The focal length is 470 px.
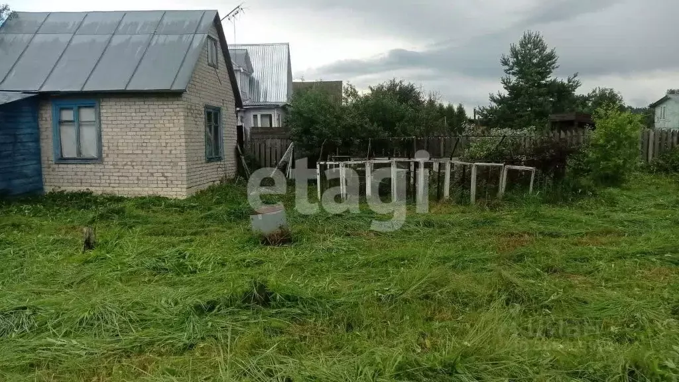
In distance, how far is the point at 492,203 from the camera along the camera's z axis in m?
8.84

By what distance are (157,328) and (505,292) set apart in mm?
3108

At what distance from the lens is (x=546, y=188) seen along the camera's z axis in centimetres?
952

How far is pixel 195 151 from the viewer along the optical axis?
1109 centimetres

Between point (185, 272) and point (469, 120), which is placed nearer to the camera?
point (185, 272)

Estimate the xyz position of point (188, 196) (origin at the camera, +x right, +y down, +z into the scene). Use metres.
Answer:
(-3.45, 0.13, 10.65)

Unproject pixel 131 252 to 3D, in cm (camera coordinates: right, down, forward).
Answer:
(-264, 78, 592)

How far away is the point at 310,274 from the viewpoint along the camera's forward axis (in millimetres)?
5172

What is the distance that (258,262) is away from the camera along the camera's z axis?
5652 mm

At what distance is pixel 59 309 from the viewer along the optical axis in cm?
409

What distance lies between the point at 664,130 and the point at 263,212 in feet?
53.2

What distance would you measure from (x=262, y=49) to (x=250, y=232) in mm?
24029

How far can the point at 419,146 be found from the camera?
1477cm

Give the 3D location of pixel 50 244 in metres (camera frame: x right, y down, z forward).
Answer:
(-4.03, 0.74, 6.49)

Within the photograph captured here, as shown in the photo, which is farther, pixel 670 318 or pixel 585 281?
pixel 585 281

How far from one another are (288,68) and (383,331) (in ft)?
84.9

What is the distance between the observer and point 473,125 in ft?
74.8

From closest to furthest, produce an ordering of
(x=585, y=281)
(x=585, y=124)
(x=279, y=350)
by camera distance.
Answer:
(x=279, y=350), (x=585, y=281), (x=585, y=124)

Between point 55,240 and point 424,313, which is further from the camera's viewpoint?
point 55,240

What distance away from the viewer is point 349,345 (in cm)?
345

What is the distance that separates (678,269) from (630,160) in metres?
6.84

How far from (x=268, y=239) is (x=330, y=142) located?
775 cm

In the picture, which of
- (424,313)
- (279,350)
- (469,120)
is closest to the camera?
(279,350)
